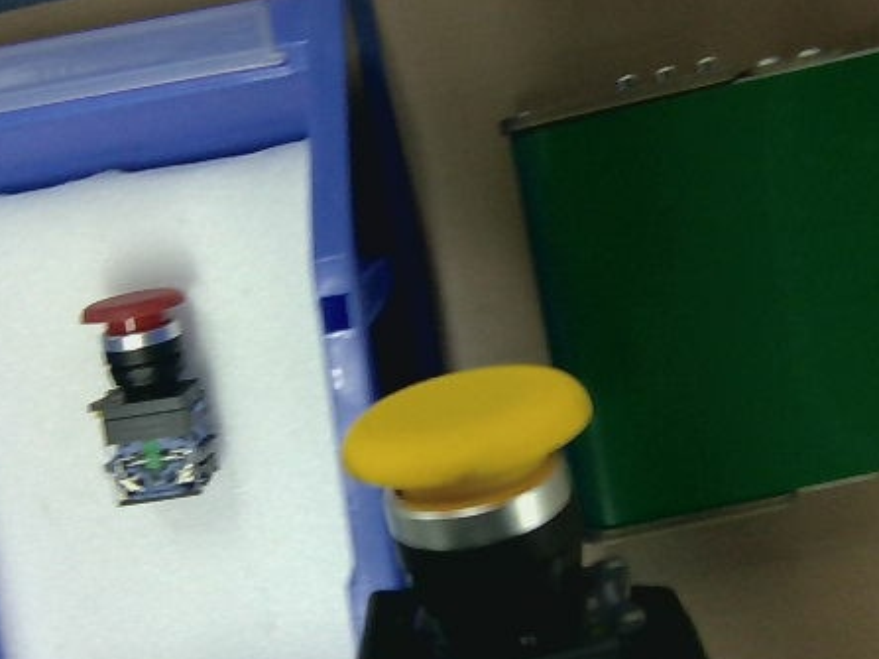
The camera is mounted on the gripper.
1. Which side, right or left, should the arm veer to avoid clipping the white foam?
right
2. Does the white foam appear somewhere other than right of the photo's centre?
yes
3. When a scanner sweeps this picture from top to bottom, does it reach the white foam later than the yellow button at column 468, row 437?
yes
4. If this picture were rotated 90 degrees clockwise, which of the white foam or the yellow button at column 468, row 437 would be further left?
the white foam
